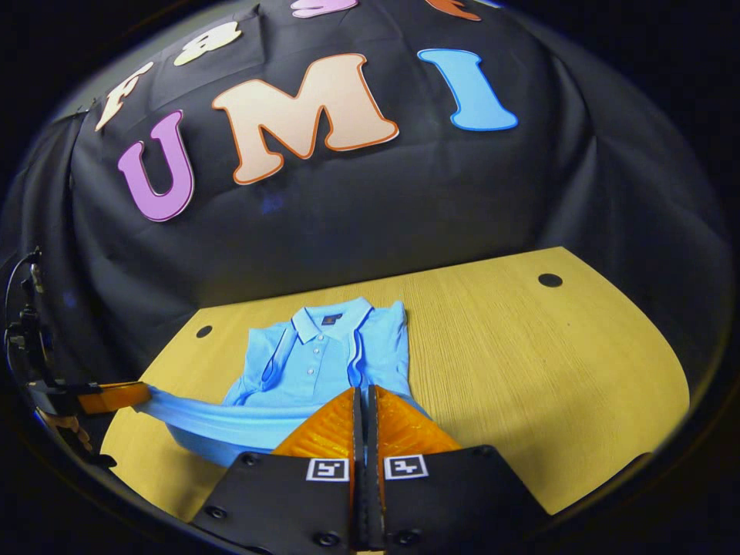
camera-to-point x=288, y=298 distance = 60.1 centimeters
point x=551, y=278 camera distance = 41.4 centimeters
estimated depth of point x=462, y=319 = 39.3 centimeters
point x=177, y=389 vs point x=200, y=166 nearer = point x=177, y=389
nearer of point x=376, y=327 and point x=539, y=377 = point x=539, y=377
